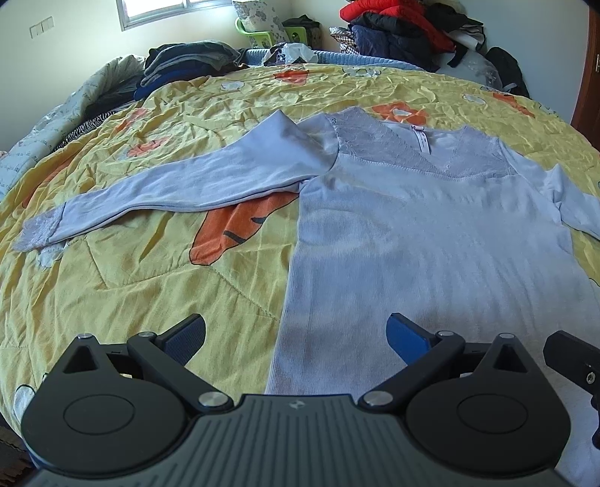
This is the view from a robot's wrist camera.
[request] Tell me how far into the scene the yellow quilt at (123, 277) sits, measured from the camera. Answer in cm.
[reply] 21.1
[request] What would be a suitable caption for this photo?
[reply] A pale long-sleeved top lies spread out on a patterned yellow bed cover in front of a robotic gripper.
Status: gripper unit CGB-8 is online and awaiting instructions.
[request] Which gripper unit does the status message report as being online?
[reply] The status message reports that gripper unit CGB-8 is online.
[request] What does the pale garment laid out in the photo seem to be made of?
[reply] It seems to be made of soft, knitted fabric.
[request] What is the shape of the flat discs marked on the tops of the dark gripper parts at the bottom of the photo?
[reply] Round, roughly circular
